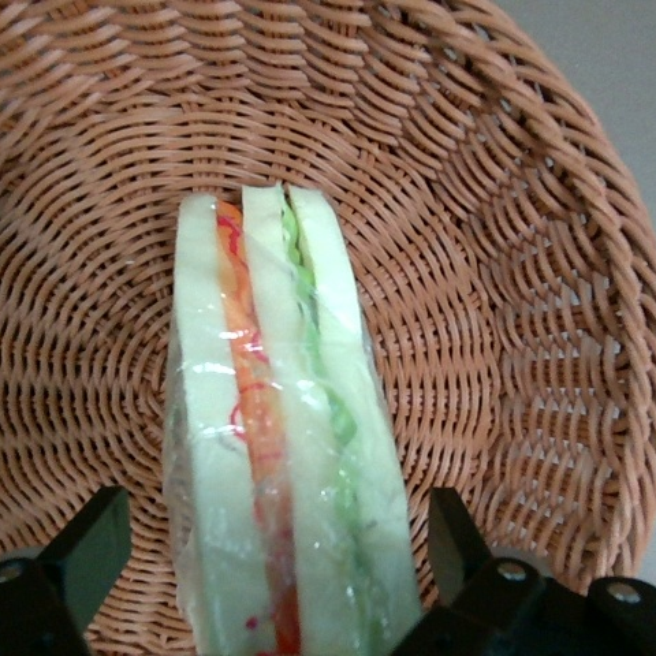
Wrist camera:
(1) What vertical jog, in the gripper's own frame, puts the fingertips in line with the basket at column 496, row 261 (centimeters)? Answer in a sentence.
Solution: For the arm to point straight at the basket at column 496, row 261, its up/down shift in the tool frame is 7.3 cm up.
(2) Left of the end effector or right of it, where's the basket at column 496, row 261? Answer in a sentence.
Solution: For alignment with the basket at column 496, row 261, the direction of travel is right.
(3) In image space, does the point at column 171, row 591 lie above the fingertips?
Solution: Nope.
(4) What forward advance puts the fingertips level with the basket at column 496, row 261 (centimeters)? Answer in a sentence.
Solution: The approach depth from the fingertips to the basket at column 496, row 261 is about 4.0 cm.
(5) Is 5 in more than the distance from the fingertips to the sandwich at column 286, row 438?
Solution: yep
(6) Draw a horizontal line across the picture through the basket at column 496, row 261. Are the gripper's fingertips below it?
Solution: Yep.
